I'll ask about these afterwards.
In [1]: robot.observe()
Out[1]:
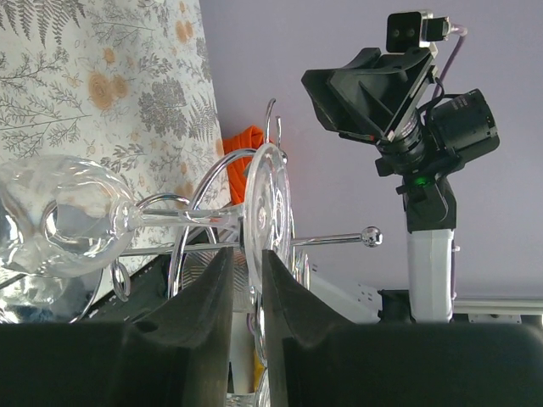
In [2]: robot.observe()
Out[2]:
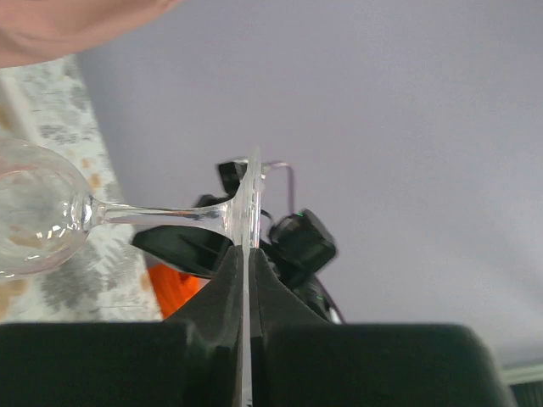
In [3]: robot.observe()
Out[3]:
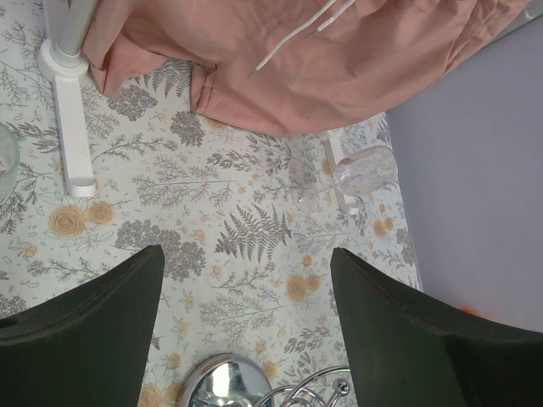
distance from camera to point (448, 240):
88 cm
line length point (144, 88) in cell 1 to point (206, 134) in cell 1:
21 cm
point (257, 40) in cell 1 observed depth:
81 cm
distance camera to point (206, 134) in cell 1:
74 cm
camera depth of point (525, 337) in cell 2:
86 cm
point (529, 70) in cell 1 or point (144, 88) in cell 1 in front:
point (144, 88) in cell 1
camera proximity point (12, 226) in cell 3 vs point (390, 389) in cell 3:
point (390, 389) in cell 3
